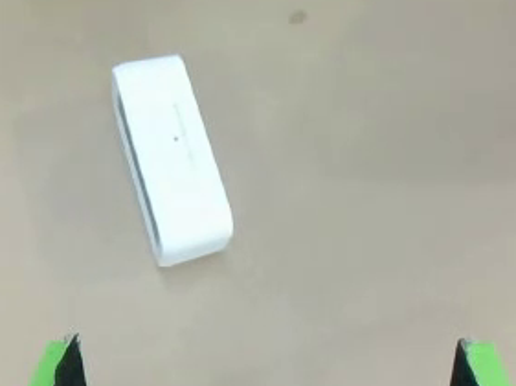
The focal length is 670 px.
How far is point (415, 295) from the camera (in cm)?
48.0
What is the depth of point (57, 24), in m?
0.52
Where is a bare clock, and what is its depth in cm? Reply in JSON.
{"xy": [173, 160], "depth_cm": 41.9}
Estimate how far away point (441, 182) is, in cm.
51.5
